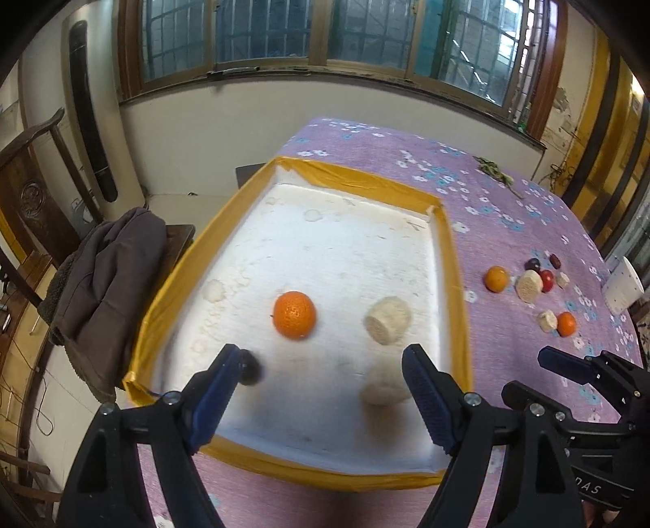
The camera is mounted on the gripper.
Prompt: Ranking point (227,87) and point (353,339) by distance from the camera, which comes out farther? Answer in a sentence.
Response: It's point (227,87).

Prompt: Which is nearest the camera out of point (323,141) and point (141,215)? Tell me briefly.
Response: Should be point (323,141).

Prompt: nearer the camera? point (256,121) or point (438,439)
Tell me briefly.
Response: Looks like point (438,439).

